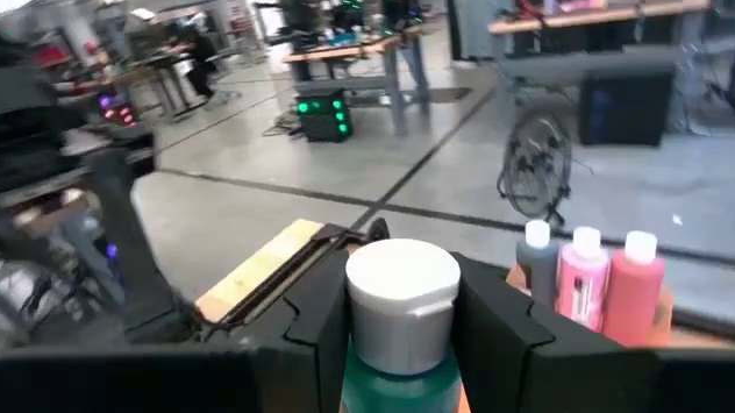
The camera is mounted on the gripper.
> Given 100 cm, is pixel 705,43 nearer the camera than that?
no
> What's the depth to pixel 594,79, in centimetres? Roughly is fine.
Maybe 253 cm.
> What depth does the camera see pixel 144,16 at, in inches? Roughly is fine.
Roughly 183 in from the viewpoint.
